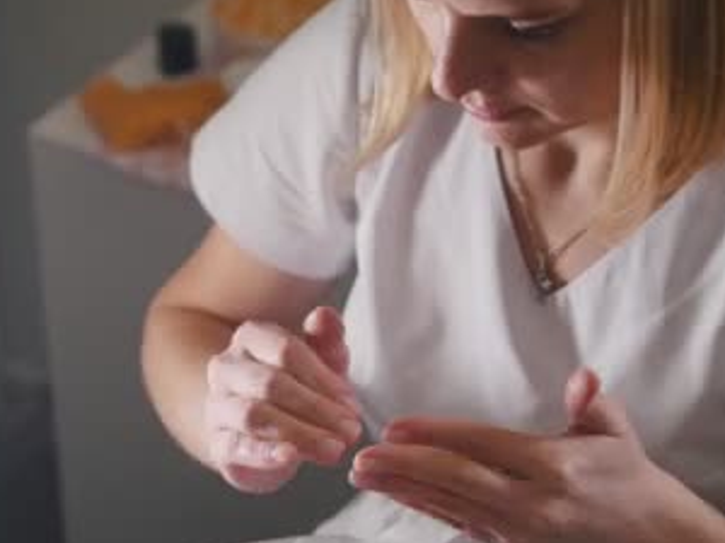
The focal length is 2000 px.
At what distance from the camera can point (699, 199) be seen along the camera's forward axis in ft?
3.84

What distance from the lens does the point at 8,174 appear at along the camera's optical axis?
85.2 inches

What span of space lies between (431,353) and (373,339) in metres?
0.04

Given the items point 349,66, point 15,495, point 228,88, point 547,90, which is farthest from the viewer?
point 15,495

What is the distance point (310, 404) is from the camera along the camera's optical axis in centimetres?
111

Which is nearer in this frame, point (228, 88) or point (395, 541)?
point (395, 541)

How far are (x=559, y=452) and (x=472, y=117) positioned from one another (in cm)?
21

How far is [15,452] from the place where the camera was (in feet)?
7.42

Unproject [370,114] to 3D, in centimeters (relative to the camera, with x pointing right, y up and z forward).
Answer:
(1, 10, 127)

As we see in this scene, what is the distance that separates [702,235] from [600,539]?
22 cm

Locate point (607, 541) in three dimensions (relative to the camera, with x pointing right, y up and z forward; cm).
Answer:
(13, -15, 106)

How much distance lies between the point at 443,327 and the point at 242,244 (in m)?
0.17

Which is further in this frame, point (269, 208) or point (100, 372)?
point (100, 372)

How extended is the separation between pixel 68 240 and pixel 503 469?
0.80 meters

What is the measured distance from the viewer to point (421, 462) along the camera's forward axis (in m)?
1.03

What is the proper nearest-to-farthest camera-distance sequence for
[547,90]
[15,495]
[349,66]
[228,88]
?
[547,90] < [349,66] < [228,88] < [15,495]

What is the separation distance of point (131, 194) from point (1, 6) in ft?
1.42

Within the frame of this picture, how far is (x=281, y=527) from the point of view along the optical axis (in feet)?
6.07

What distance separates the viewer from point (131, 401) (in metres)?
1.83

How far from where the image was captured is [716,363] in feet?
3.92

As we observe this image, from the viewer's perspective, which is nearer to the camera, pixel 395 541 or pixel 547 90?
pixel 547 90

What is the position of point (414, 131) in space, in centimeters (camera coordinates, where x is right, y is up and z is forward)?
(3, 9, 127)

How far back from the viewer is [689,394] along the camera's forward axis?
1.21m
